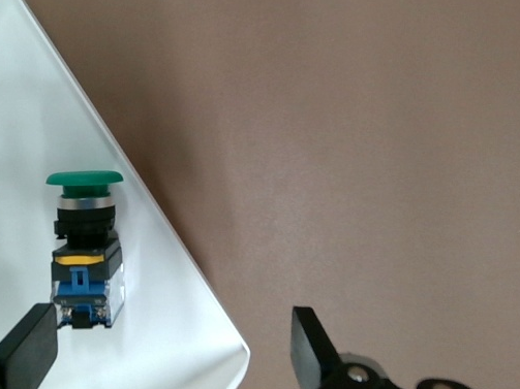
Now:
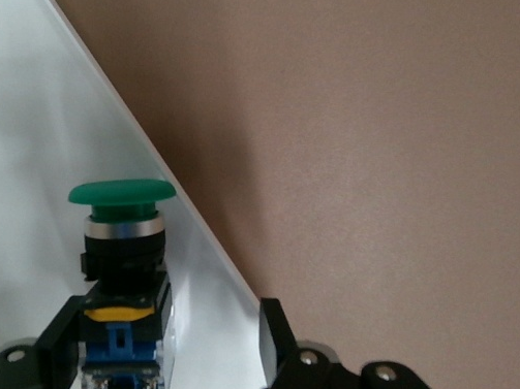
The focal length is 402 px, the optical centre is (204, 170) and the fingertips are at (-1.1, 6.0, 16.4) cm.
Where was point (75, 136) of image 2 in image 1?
[59, 139]
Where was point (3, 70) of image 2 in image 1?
[0, 89]
